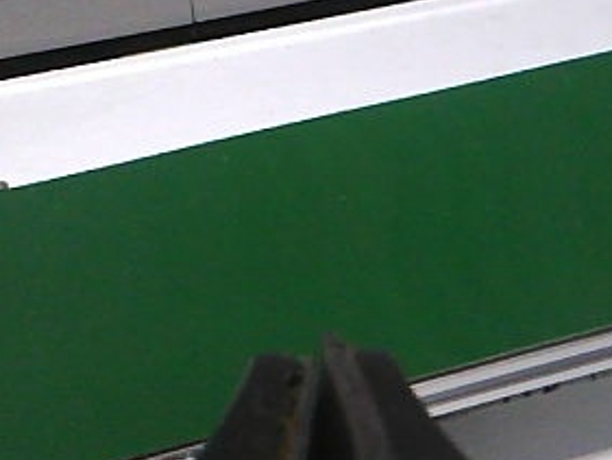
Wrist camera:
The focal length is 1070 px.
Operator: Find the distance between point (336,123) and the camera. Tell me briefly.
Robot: Close to 46.6 centimetres.
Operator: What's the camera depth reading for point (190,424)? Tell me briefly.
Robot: About 35.7 centimetres from the camera.
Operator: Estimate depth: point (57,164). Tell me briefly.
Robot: That's 56.5 centimetres.
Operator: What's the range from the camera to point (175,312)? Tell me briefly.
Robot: Its depth is about 39.3 centimetres.
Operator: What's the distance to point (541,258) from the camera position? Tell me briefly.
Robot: Estimated at 39.8 centimetres.
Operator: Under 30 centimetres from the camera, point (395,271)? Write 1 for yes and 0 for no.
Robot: 0
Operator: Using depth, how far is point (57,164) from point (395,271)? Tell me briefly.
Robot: Somewhere around 23.9 centimetres.
